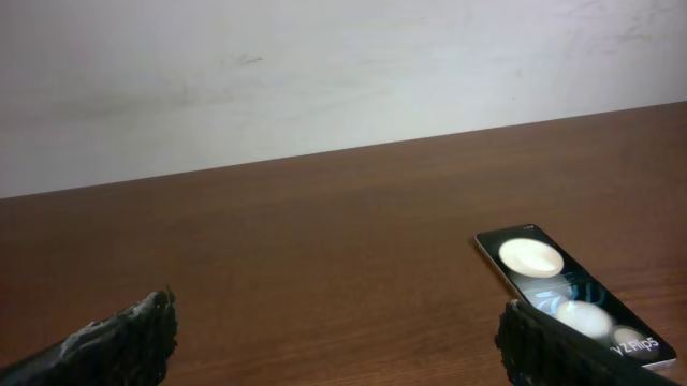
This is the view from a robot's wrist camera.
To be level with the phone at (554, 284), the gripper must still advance 17.1 cm.
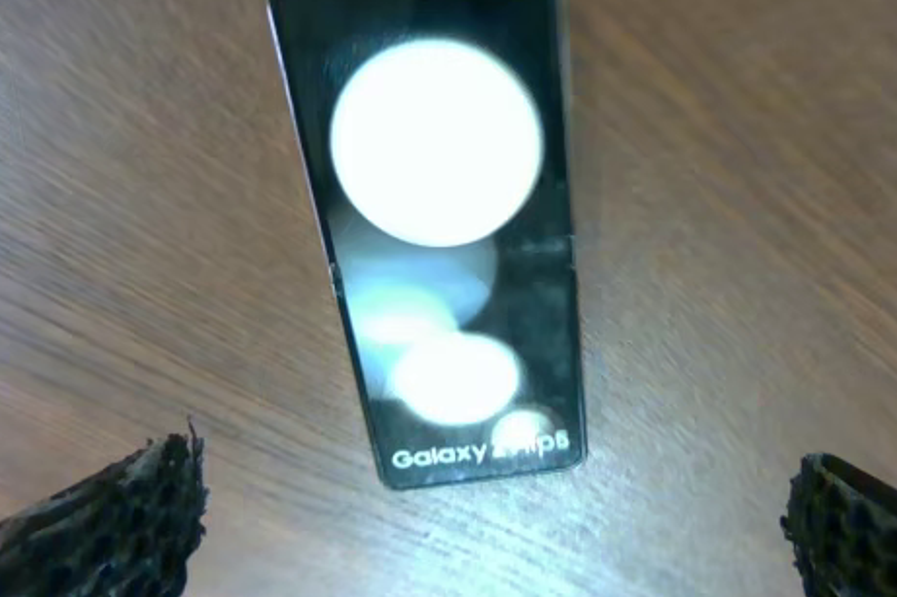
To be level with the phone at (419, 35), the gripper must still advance 9.9 cm.
